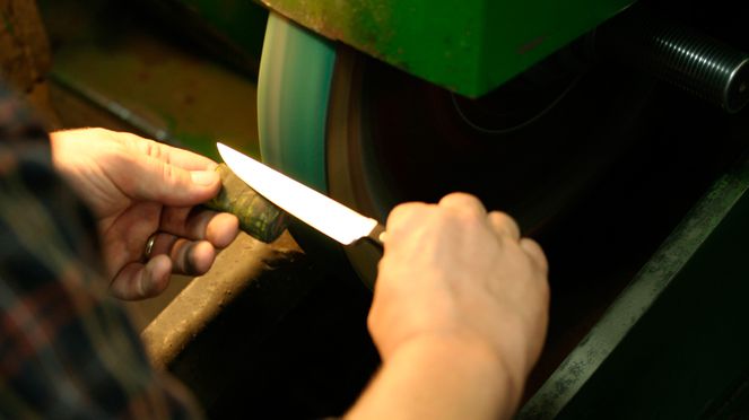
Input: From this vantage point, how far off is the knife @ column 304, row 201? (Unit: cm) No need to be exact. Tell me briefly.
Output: Roughly 93 centimeters.
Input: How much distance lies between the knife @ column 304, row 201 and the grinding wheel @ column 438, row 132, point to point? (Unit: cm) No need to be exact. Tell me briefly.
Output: Roughly 23 centimeters in a straight line.
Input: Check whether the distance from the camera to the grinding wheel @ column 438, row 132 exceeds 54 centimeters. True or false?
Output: true
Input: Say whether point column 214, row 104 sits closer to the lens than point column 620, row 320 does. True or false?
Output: false
